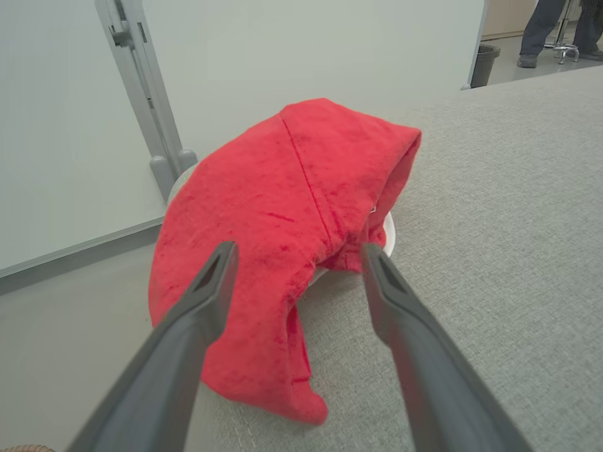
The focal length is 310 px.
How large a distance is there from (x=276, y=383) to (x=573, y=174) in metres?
0.317

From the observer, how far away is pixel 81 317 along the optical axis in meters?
0.644

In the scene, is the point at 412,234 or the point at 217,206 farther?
the point at 412,234

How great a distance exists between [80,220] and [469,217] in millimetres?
798

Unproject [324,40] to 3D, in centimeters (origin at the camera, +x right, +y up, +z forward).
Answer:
(5.6, 46.0, 75.9)

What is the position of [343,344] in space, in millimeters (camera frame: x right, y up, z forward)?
(24, -69, 180)

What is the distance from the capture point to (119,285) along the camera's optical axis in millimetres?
711

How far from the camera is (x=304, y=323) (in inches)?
7.62

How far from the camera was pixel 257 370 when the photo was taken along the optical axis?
137 mm

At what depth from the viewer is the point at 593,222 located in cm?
23.2

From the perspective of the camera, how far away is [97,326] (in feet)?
2.042

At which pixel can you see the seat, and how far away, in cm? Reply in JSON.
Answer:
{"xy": [546, 220], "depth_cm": 23.7}

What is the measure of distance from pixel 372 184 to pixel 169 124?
25.83 inches

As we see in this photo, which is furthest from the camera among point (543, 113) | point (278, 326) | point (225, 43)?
point (225, 43)

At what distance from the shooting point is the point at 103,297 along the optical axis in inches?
27.00

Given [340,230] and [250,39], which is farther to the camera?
[250,39]

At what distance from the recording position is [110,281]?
0.724 metres

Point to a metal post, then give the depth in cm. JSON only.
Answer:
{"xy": [137, 94], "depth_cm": 63.2}

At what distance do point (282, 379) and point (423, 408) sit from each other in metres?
0.085
